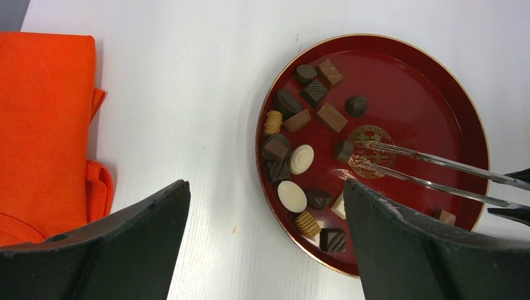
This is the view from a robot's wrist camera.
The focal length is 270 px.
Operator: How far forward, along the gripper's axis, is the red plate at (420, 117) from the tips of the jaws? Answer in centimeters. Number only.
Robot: 19
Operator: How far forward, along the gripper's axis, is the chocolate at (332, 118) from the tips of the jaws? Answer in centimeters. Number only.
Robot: 16
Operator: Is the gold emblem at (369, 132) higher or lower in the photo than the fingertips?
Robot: higher
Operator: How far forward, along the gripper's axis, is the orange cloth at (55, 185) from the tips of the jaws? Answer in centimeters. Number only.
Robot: 7
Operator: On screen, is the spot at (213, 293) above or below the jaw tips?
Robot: below
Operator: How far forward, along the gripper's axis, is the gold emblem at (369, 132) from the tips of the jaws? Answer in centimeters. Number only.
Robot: 16
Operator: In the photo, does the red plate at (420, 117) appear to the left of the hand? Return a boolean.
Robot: false
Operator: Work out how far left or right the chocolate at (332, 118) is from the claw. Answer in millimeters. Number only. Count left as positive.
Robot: -80
